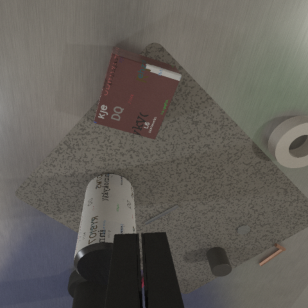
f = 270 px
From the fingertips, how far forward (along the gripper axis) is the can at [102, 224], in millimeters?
about 152 millimeters
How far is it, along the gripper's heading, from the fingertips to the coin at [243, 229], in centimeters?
about 25.9 centimeters
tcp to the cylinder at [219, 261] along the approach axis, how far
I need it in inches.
about 9.3 inches
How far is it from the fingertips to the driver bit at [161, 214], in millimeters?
about 315 millimeters
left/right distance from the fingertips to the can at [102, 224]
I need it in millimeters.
left 31 millimeters
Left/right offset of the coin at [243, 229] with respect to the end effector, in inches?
right 7.0 inches
